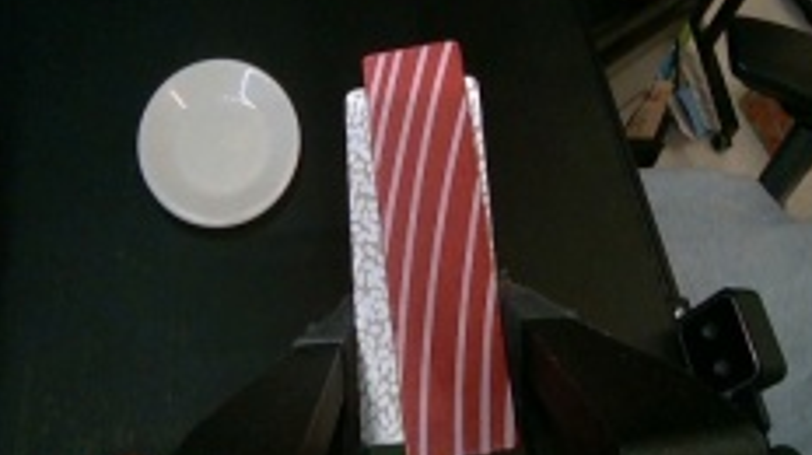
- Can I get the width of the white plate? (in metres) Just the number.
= 0.101
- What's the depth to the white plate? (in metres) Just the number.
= 0.365
